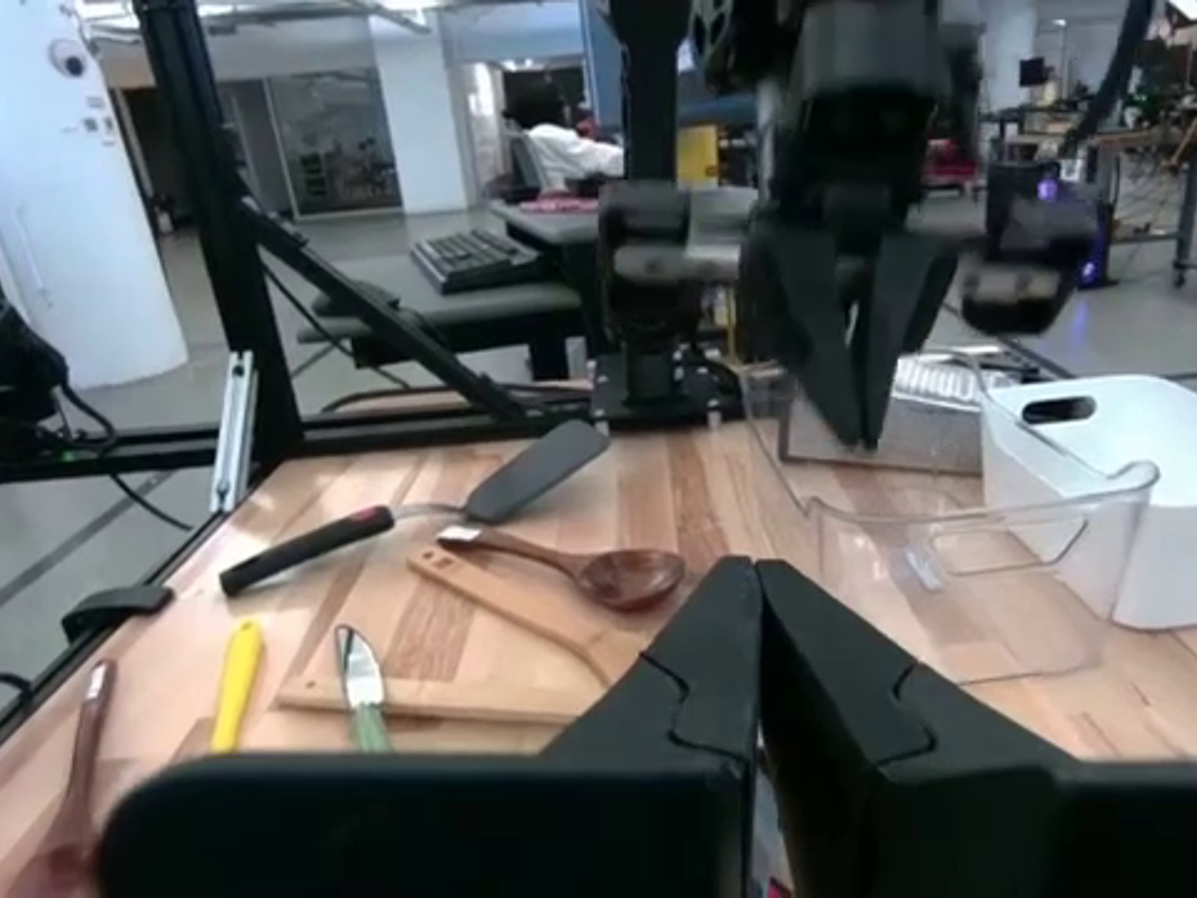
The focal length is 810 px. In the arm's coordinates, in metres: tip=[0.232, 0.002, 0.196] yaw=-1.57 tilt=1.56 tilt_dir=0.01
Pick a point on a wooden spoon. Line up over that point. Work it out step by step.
Wooden spoon: at (624, 577)
Where the gripper would land: below the image
Offset right in the image ≈ -0.061 m
Offset up in the image ≈ 0.347 m
Image right, in the arm's axes = (cos(yaw), sin(yaw)) = (cos(-1.57), sin(-1.57)) = (0.001, -1.000)
Image up, in the arm's axes = (-sin(yaw), cos(yaw)) = (1.000, 0.001)
Move = offset right × image right + offset up × image up = -0.061 × (0.001, -1.000) + 0.347 × (1.000, 0.001) = (0.347, 0.061) m
Goal = tip + move = (0.232, 0.002) + (0.347, 0.061) = (0.579, 0.063) m
Distance to move = √(0.347² + 0.061²) = 0.352 m
Lined up before the move (within 0.02 m)? 0.352 ≥ 0.02, so no
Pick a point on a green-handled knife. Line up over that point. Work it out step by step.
Green-handled knife: at (360, 664)
Where the gripper would land: below the image
Offset right in the image ≈ -0.207 m
Offset up in the image ≈ 0.285 m
Image right, in the arm's axes = (cos(yaw), sin(yaw)) = (cos(-1.57), sin(-1.57)) = (0.001, -1.000)
Image up, in the arm's axes = (-sin(yaw), cos(yaw)) = (1.000, 0.001)
Move = offset right × image right + offset up × image up = -0.207 × (0.001, -1.000) + 0.285 × (1.000, 0.001) = (0.285, 0.207) m
Goal = tip + move = (0.232, 0.002) + (0.285, 0.207) = (0.517, 0.209) m
Distance to move = √(0.285² + 0.207²) = 0.352 m
Lined up before the move (within 0.02 m)? 0.352 ≥ 0.02, so no
